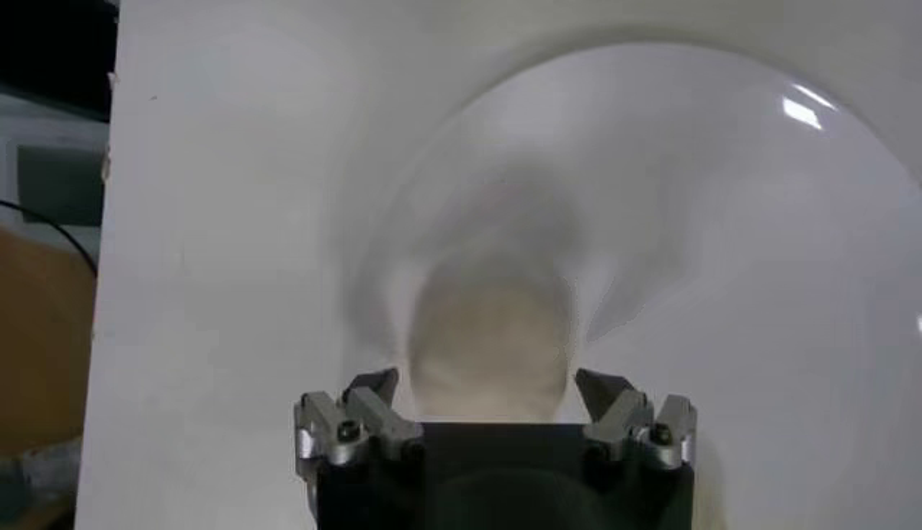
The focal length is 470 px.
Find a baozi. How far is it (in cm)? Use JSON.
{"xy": [487, 344], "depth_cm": 25.0}
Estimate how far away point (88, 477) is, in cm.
25.3
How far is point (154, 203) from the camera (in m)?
0.254
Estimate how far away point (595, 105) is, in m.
0.236
